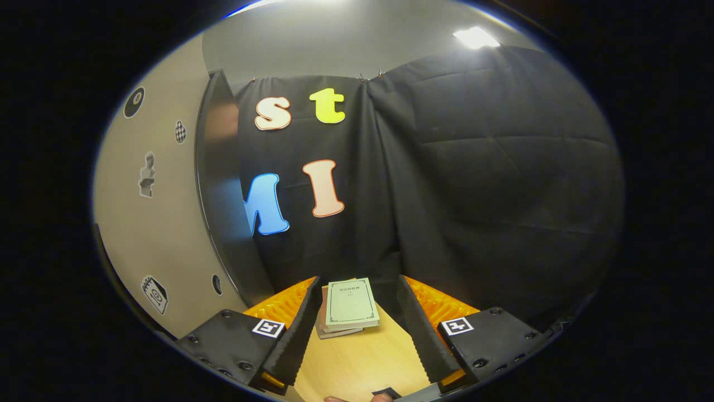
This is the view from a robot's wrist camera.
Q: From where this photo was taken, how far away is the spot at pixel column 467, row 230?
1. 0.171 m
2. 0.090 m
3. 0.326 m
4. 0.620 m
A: 4.
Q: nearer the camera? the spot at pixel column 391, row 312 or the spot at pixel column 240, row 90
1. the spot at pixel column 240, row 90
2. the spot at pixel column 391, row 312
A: 1.
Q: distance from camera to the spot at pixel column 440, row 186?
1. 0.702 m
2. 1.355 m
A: 1.
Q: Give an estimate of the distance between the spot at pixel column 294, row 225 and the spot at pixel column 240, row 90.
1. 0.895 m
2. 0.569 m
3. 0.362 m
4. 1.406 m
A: 1.
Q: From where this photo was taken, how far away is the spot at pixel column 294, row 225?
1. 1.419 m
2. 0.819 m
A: 2.
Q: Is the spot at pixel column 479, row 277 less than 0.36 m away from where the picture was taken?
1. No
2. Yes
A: 1.
